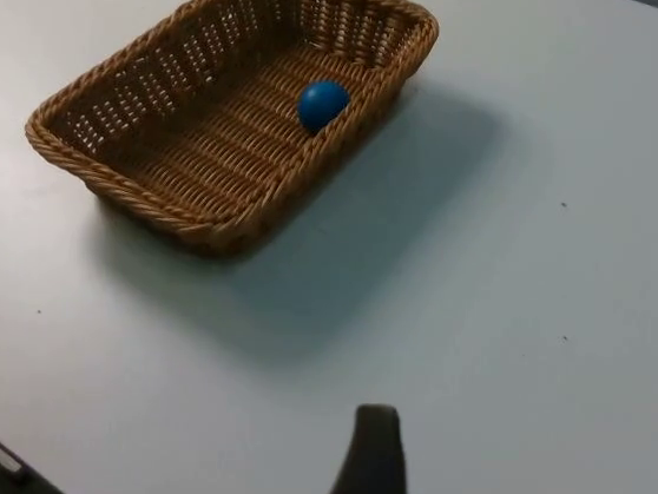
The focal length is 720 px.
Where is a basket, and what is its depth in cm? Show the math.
Position in the image: (237, 101)
Endpoints: (169, 16), (324, 175)
Apparent size = √((324 − 169)² + (175 − 16)²) = 222 px
Real size ≈ 18.6 cm
Depth = focal length × real size ÷ apparent size = 720 × 18.6 ÷ 222 = 60.3 cm
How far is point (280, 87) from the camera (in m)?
0.625
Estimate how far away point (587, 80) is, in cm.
64.0
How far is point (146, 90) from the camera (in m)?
0.583
